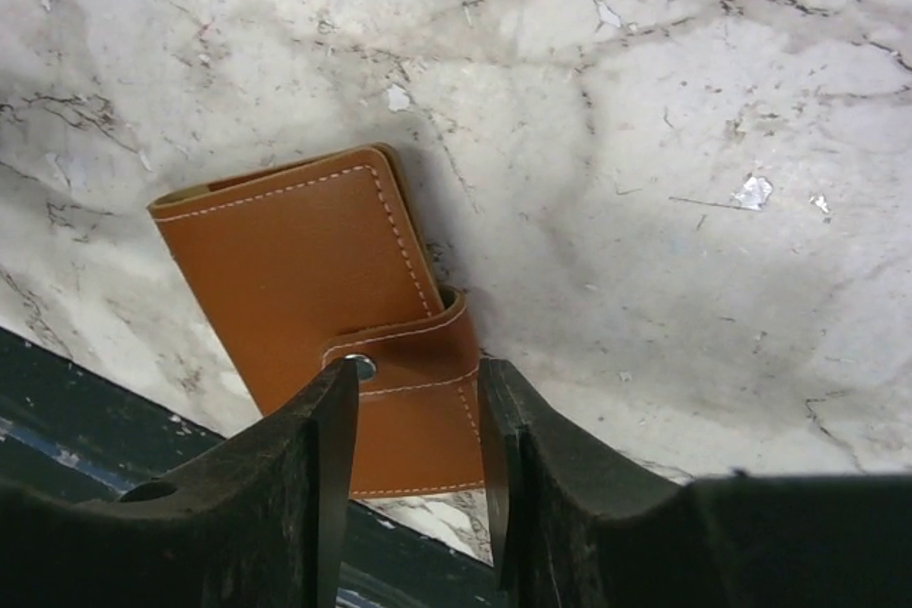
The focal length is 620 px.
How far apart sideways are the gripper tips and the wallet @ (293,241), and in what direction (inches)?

Left: 1.2 inches

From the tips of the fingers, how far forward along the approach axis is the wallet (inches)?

1.1 inches

